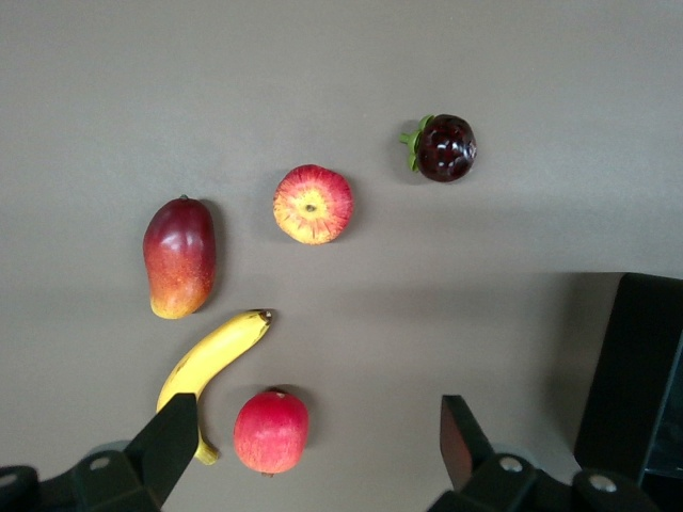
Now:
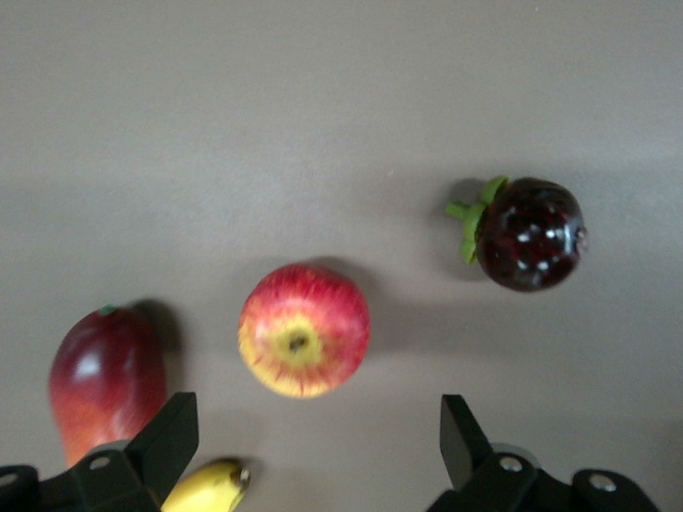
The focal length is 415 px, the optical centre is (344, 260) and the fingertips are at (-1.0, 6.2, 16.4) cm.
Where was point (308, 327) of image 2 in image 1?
[318, 196]
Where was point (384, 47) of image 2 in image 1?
[361, 36]
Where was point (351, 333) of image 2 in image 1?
[343, 199]
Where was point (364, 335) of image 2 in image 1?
[350, 203]
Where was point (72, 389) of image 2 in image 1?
[159, 246]
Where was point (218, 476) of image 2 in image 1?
[251, 314]
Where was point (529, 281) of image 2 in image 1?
[446, 173]
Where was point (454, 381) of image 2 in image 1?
[405, 240]
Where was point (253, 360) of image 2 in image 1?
[284, 217]
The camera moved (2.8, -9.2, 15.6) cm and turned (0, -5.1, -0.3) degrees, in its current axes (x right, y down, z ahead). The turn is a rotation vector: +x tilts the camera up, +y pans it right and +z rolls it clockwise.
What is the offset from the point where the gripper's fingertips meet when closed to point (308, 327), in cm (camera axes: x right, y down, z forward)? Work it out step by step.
Same point in image 1: (318, 196)
Lens distortion: small
Without the rotation = (318, 196) rotated by (0, 5.1, 0.3) degrees = (355, 196)
Parallax in y = 196 - 327 = -131 px
Pixels from centre = 196 - 260 = -64 px
Depth = (focal length * move down - pixels from centre * move ahead) / parallax = (415 * (-9.2) - (-64) * 15.6) / (-131) = (-3818 - (-998.4)) / (-131) = -2819.6 / (-131) = 21.5 cm
Right of the camera = (x - centre x) * depth / focal length = (308 - 344) * 21.5 / 415 = -1.9 cm
Down from the camera = (y - centre y) * depth / focal length = (327 - 260) * 21.5 / 415 = 3.5 cm
From the fingertips = (right, down, depth) - fingertips = (-1.9, 3.5, 21.5) - (-1.0, 6.2, 16.4) = (-0.9, -2.7, 5.1) cm
Is that point where the fingertips would close? no
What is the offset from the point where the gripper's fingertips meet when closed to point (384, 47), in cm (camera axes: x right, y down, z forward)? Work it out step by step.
Same point in image 1: (361, 36)
Lens distortion: small, but the parallax is too slight for a reliable depth
Estimated depth ≈ 24.8 cm
Right of the camera ≈ 2.4 cm
Down from the camera ≈ -12.9 cm
From the fingertips = (right, down, depth) - fingertips = (2.4, -12.9, 24.8) - (-1.0, 6.2, 16.4) = (3.4, -19.1, 8.4) cm
Is that point where the fingertips would close? no
